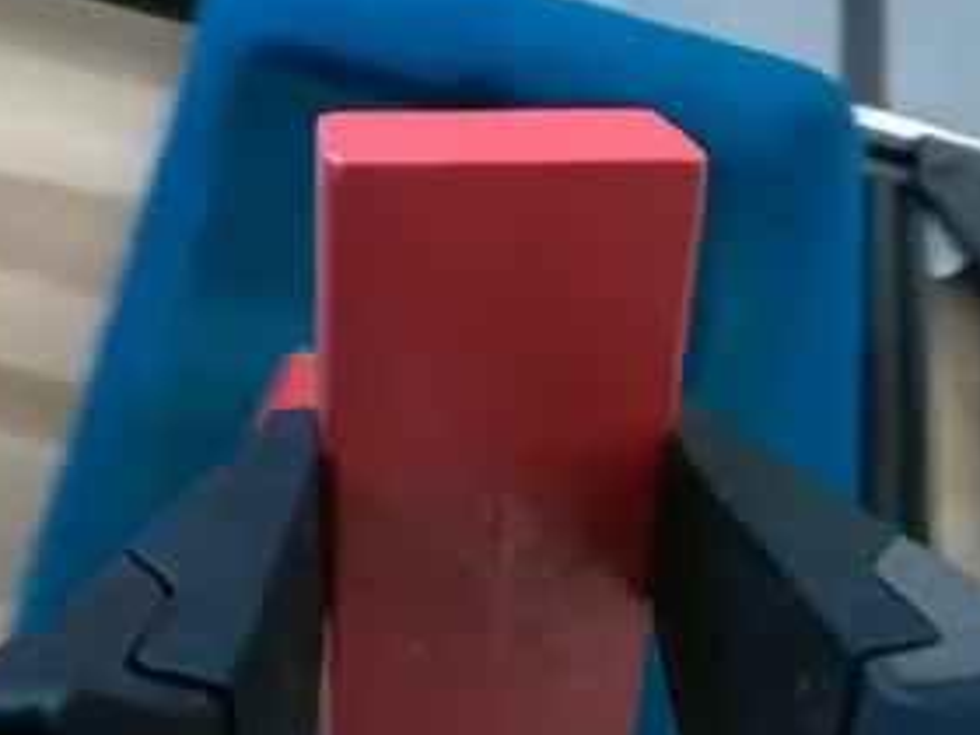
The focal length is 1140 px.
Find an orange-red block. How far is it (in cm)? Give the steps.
Position in the image: (505, 218)
Edges: (323, 435), (666, 435)
Span in the image = 666 - 323 = 343 px
Real span ~ 2.8 cm
Depth = focal length * real span / span in the image = 1140 * 2.8 / 343 = 9.3 cm
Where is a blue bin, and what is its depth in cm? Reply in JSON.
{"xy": [351, 22], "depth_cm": 34.4}
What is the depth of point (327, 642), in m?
0.096
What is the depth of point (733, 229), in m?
0.371
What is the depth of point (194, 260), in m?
0.336
